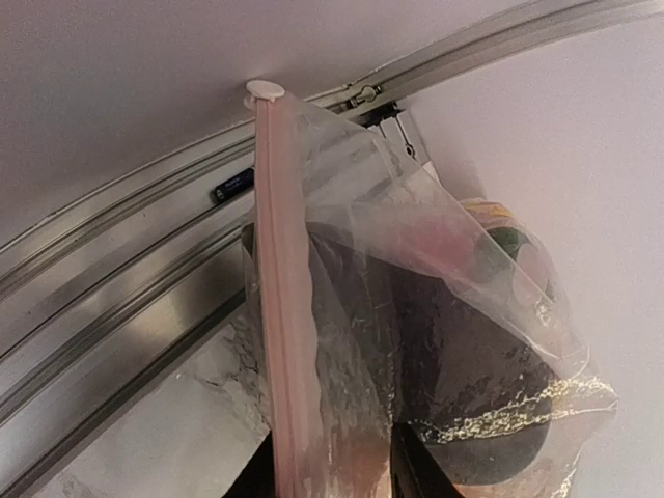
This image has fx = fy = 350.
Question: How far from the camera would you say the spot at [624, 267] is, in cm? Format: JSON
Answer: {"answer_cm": 24.3}

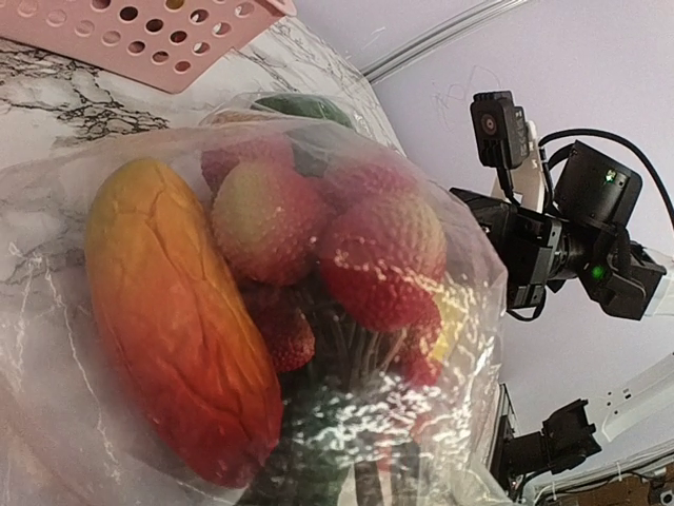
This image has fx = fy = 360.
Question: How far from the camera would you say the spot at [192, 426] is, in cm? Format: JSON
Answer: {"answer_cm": 8.5}

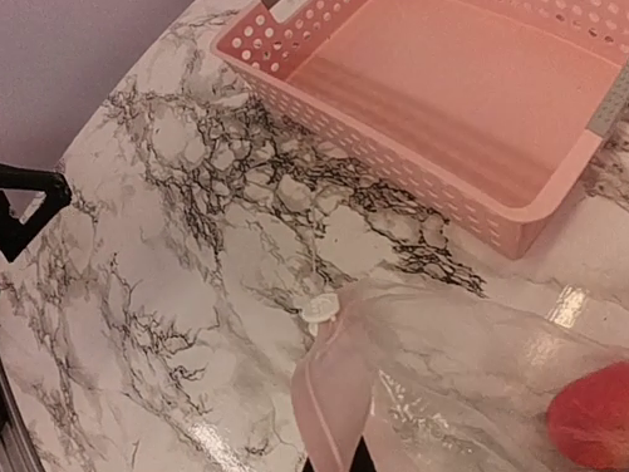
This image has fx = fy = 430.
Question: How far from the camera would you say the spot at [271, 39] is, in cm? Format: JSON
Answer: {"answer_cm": 36.0}

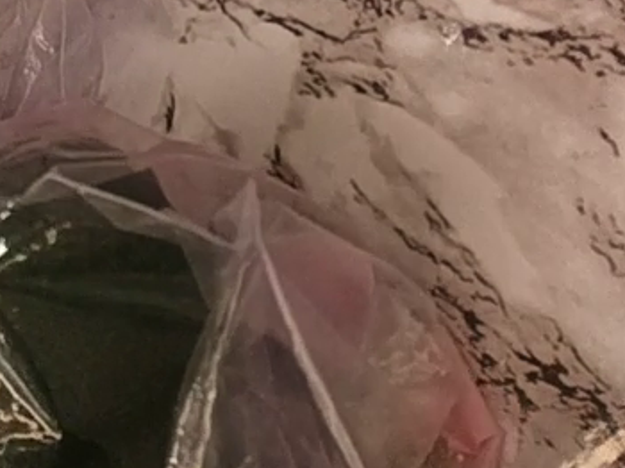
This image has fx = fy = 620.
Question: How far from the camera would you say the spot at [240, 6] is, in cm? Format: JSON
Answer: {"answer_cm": 13.4}

